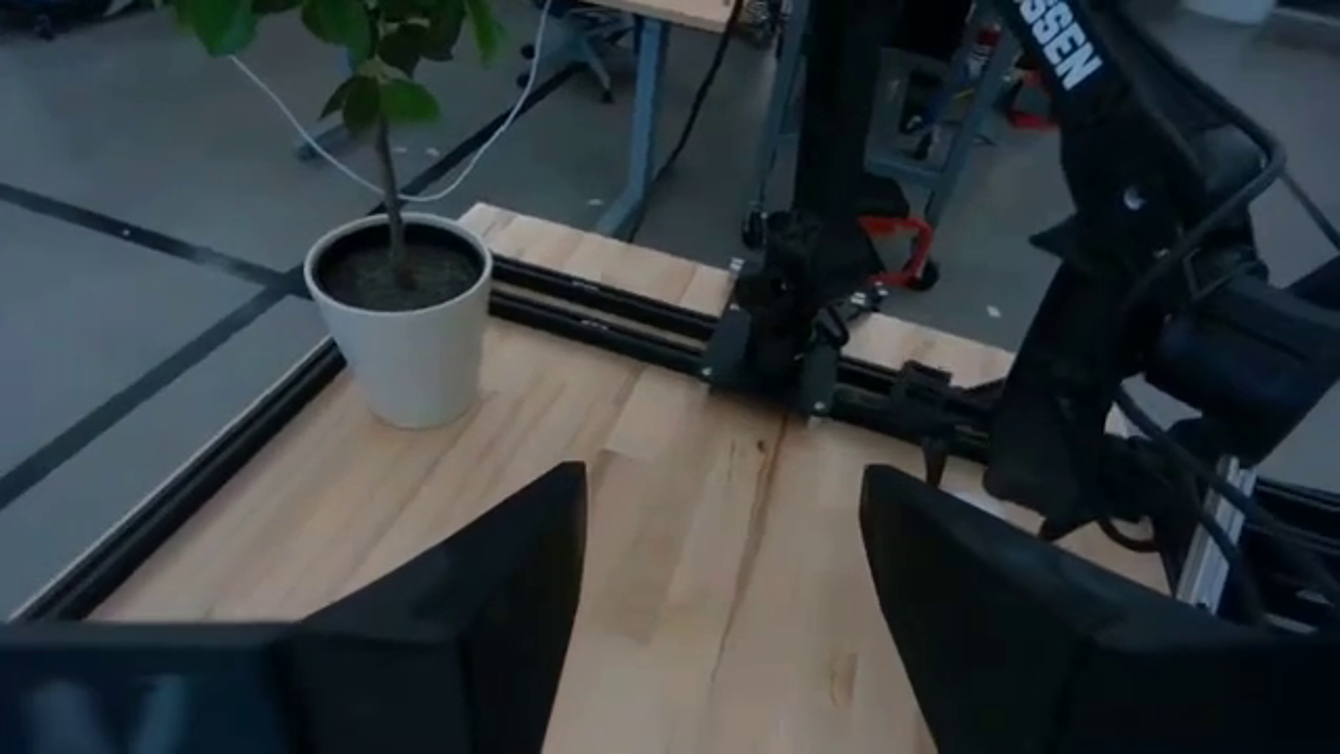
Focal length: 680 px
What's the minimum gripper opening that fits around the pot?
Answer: The pot: about 12.2 centimeters.
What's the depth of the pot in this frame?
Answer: I'd say 46.4 centimeters.
